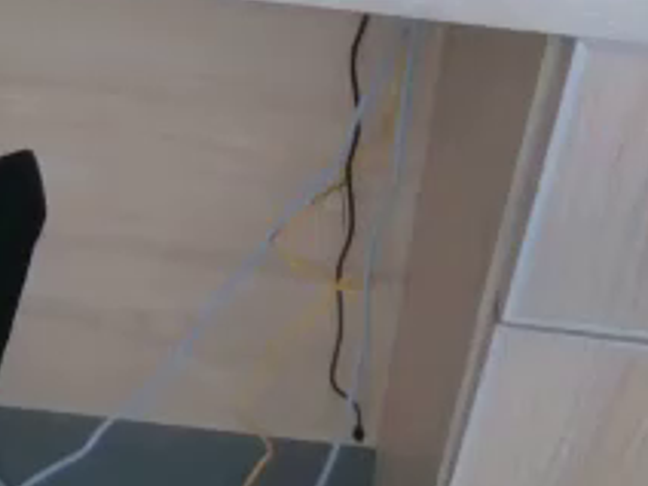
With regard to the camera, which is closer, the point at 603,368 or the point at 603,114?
the point at 603,114

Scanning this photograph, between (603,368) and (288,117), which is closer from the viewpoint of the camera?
(603,368)

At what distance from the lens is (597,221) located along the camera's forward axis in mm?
348

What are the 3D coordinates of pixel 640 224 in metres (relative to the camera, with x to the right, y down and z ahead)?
(0.111, -0.006, 0.348)

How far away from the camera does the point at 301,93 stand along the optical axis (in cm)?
88.4

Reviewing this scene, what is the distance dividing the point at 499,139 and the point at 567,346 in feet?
0.282

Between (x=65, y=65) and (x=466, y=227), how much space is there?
0.533 metres

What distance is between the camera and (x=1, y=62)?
2.963 ft

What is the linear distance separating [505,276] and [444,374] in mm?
131

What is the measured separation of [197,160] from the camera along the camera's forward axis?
951mm

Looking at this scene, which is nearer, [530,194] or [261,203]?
[530,194]

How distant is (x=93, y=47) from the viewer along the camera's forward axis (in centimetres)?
88.0

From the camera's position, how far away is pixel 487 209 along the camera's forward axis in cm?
40.7

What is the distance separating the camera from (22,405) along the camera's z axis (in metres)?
1.249

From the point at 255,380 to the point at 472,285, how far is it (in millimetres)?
765

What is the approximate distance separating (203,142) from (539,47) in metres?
0.638

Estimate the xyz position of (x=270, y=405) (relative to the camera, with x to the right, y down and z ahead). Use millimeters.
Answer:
(-60, 192, 1194)

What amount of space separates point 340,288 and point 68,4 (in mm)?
379

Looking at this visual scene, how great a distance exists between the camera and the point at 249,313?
1087 mm

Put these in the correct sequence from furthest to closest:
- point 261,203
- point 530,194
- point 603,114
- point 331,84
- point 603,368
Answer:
point 261,203, point 331,84, point 603,368, point 530,194, point 603,114

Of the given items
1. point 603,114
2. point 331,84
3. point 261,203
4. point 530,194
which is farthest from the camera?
point 261,203

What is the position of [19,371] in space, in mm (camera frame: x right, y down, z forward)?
(-355, 152, 1209)

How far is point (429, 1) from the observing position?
29.1cm
